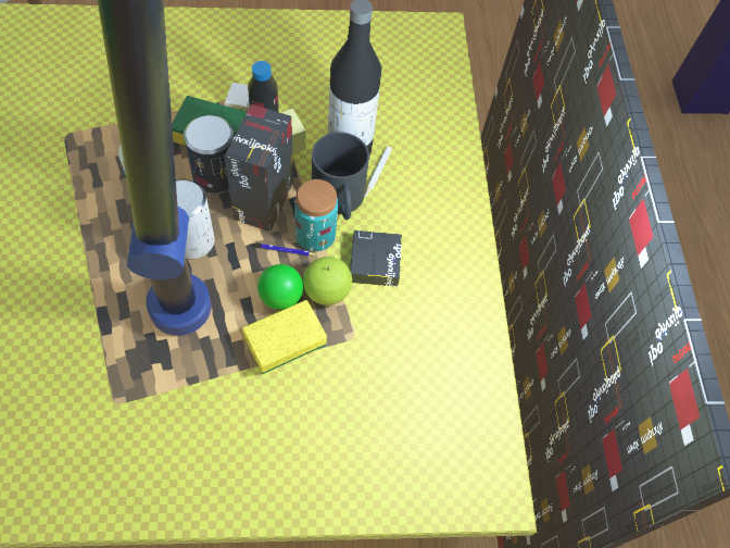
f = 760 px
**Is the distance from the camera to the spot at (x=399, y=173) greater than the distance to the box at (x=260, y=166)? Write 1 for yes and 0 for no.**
1

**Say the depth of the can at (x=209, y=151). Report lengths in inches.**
approx. 44.2 inches

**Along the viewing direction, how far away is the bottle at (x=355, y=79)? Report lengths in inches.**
approx. 43.1 inches

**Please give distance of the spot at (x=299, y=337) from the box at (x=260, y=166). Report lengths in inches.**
approx. 9.7 inches

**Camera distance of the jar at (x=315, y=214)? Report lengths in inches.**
approx. 42.7 inches

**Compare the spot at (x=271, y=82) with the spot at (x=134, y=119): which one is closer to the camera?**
the spot at (x=134, y=119)

